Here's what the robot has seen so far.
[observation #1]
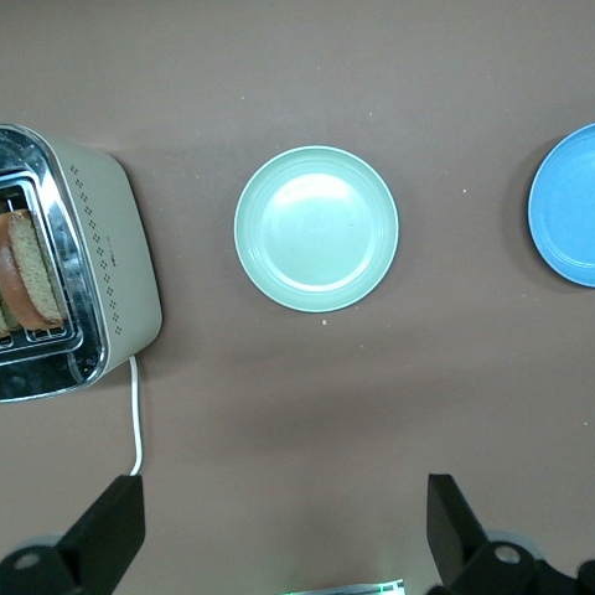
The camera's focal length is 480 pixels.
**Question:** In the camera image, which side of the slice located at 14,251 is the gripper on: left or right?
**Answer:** Right

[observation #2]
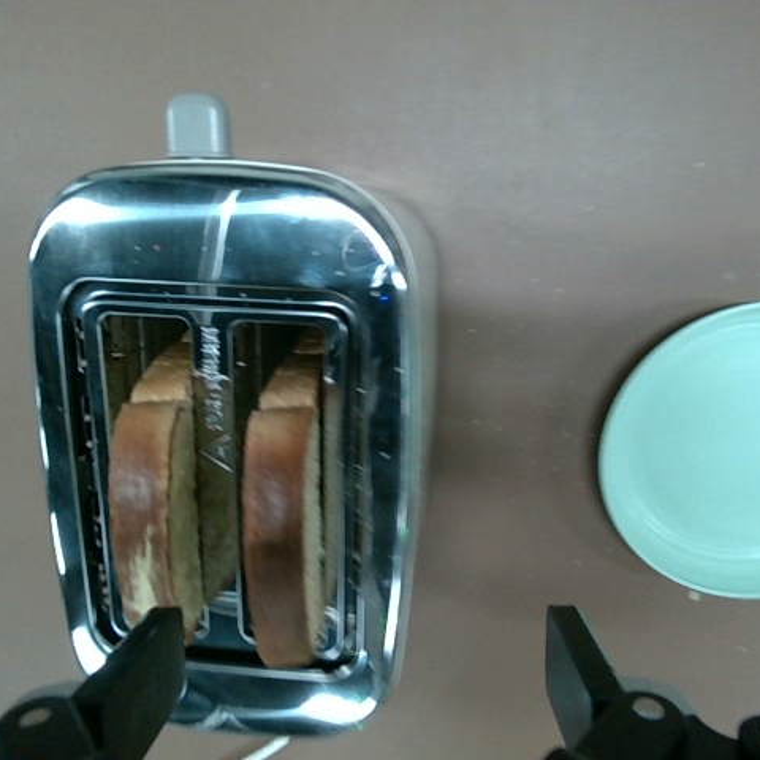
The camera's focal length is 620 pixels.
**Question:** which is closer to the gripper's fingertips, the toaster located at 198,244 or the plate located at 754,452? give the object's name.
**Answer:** The toaster

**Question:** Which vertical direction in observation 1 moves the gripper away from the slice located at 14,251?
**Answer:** Down

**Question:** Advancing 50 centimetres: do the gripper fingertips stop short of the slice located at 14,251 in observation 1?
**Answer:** Nope

